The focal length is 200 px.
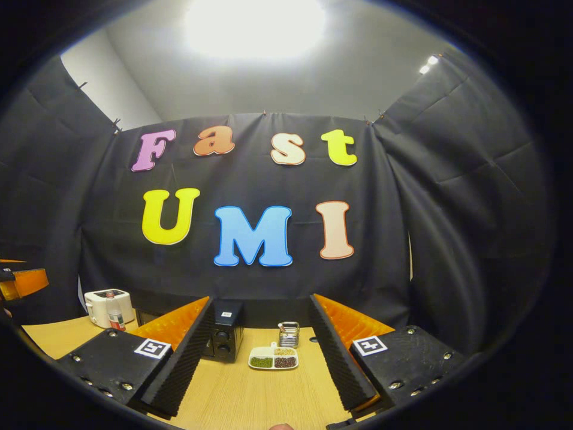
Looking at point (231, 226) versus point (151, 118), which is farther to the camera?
point (151, 118)

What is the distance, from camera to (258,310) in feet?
2.343

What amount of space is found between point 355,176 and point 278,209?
452 millimetres

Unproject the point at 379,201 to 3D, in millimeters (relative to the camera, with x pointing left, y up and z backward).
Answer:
(-469, 76, -885)

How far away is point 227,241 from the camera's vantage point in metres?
0.772

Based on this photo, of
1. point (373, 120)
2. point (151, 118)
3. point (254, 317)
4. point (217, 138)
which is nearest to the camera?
point (254, 317)

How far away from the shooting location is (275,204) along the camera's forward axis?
0.840 m

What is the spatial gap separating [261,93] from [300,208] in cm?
211.3

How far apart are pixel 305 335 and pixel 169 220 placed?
0.845 metres

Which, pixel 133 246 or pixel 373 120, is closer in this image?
pixel 133 246

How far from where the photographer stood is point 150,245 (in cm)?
72.8

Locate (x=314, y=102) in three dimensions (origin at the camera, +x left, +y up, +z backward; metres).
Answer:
(-0.432, 1.695, -2.134)

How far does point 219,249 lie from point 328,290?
0.518 m

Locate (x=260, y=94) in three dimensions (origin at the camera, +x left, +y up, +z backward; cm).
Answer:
(26.9, 177.6, -201.1)

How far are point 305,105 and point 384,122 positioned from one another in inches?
65.86

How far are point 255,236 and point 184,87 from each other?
2485 millimetres

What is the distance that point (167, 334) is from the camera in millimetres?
71

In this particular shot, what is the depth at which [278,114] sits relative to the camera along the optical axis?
1.026 m

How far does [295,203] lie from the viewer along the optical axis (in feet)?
2.795

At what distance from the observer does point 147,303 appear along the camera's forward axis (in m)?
0.651

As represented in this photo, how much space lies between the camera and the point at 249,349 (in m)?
0.516

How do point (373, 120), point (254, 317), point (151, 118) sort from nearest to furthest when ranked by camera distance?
point (254, 317) → point (373, 120) → point (151, 118)
